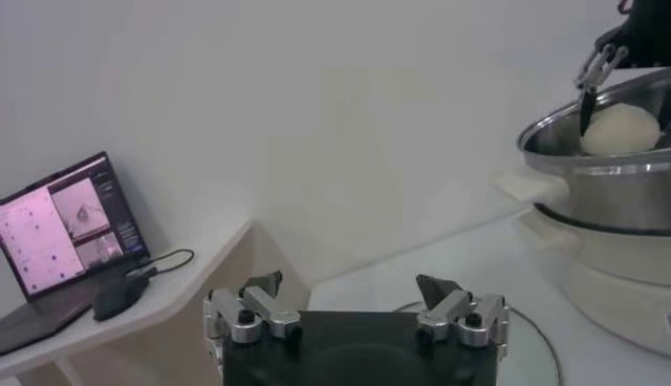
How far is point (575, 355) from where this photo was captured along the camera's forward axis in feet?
1.249

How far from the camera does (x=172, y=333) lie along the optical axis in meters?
0.864

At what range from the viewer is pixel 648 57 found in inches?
14.08

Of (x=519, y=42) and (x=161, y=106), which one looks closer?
(x=519, y=42)

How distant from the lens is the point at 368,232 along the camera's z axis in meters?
0.747

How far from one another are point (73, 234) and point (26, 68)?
1.187 ft

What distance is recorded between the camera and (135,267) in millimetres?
708

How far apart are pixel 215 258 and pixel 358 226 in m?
0.302

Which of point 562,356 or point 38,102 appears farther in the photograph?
point 38,102

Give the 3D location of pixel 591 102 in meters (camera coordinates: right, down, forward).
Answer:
(0.310, -0.112, 0.415)

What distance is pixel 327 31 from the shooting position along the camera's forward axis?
64.0cm

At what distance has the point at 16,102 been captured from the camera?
73.8 centimetres

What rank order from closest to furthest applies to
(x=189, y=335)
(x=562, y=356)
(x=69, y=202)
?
1. (x=562, y=356)
2. (x=69, y=202)
3. (x=189, y=335)

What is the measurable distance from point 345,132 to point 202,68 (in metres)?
0.310

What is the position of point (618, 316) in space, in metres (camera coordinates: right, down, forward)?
(0.292, 0.126, 0.355)

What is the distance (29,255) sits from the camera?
2.645 feet

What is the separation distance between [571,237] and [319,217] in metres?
0.485

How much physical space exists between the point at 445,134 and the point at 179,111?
541 mm

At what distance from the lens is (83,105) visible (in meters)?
0.726

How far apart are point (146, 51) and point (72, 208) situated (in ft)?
1.272

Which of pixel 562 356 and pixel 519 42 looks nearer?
pixel 562 356

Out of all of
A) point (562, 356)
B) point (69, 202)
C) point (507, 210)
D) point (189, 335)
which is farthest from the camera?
point (189, 335)

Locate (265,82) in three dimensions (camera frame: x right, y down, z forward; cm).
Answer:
(-14.1, -22.0, 67.7)
